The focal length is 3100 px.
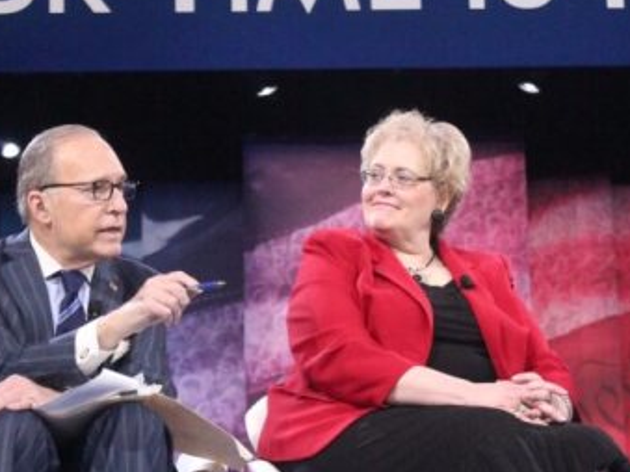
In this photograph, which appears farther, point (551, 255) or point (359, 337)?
point (551, 255)

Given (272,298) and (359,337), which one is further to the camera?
(272,298)

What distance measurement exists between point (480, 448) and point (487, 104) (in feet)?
14.9

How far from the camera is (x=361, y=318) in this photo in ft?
20.6

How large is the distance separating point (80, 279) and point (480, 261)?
1.01m

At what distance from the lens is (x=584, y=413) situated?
10384 mm

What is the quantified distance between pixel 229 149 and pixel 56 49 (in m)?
1.06

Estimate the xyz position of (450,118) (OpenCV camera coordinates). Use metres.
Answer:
(0.45, -0.39, 10.24)

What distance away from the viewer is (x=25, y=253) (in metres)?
6.21

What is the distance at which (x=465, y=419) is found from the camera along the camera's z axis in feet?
18.9

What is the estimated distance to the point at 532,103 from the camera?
396 inches

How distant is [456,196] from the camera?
22.5ft

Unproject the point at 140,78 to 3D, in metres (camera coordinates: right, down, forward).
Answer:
(-0.54, -0.49, 9.65)

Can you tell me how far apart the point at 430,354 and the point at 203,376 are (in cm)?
417

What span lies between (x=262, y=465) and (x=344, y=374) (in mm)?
254

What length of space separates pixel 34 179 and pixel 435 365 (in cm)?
90

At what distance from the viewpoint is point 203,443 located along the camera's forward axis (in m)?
5.85

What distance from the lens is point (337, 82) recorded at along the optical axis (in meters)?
9.87

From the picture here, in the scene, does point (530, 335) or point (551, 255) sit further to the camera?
point (551, 255)

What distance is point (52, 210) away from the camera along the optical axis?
6260 millimetres

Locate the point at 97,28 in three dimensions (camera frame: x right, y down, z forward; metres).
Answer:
(-0.67, -0.64, 9.60)
